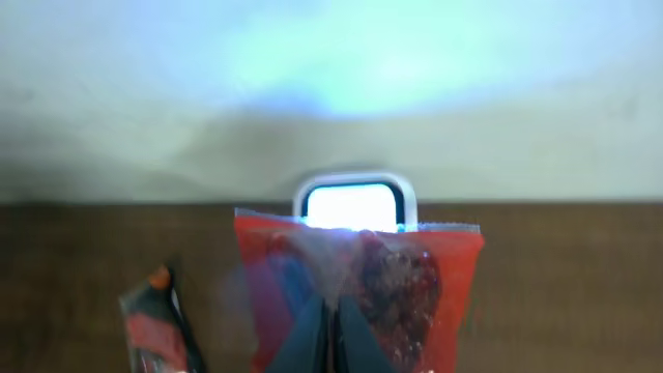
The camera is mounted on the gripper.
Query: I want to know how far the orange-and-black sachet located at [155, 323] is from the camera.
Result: 12.1 in.
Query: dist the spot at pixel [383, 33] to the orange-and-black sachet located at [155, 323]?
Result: 12.2 in.
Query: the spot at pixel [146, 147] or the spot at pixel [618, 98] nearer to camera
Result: The spot at pixel [618, 98].
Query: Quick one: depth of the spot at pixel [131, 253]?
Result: 15.2 in.
